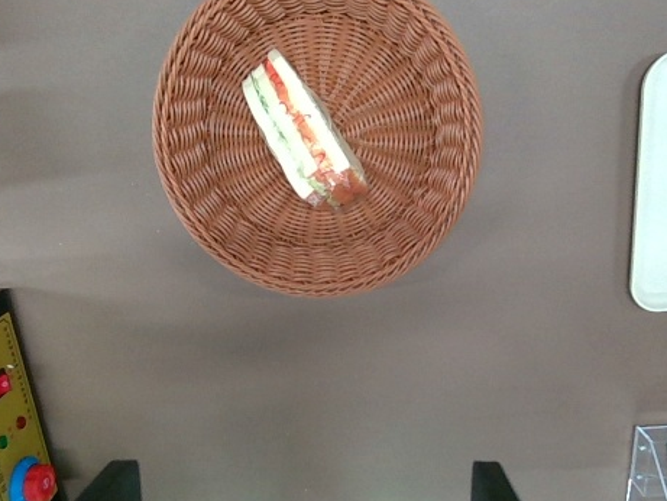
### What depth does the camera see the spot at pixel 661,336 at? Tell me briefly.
I'd estimate 60.9 centimeters.

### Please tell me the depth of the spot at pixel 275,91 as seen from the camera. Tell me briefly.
I'd say 49.0 centimeters.

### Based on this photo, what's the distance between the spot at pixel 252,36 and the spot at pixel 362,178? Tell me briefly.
roughly 16.8 centimeters

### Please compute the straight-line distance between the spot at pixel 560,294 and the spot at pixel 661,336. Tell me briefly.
approx 13.2 centimeters

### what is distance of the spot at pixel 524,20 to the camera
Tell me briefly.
Approximately 52.8 centimeters.

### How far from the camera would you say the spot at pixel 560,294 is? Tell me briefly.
I'd say 59.8 centimeters.

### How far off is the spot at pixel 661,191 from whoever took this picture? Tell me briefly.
Close to 56.4 centimeters.

